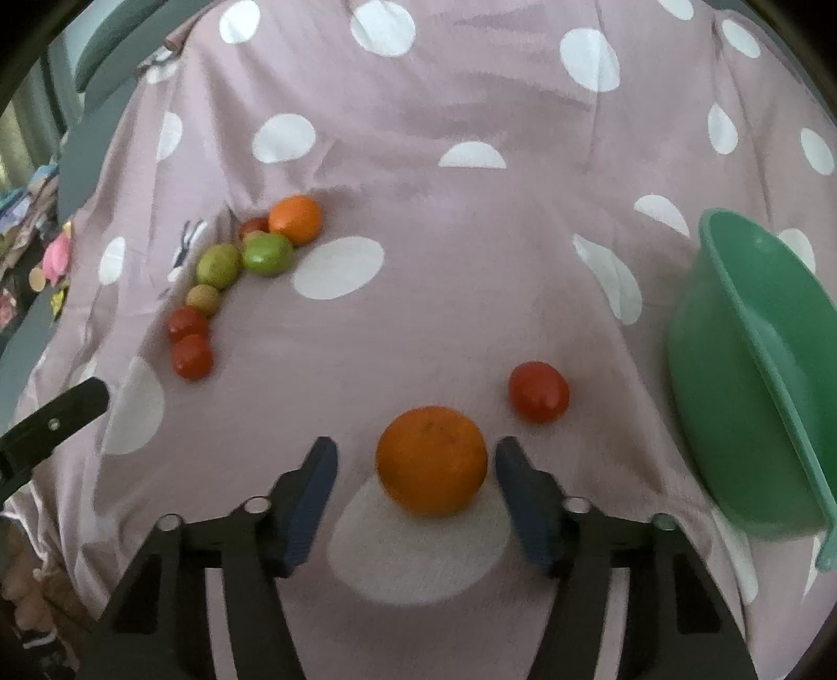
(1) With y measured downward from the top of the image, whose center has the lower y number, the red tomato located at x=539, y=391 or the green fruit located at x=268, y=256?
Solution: the green fruit
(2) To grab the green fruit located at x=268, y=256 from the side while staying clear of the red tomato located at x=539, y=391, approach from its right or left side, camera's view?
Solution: left
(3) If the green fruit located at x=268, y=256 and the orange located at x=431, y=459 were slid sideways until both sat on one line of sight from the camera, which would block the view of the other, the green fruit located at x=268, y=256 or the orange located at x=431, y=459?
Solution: the orange
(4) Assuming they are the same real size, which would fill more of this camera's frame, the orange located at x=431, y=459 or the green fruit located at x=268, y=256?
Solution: the orange
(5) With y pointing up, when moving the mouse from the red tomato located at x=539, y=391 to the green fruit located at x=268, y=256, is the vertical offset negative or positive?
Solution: positive
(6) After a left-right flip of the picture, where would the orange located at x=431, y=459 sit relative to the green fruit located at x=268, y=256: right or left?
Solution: left
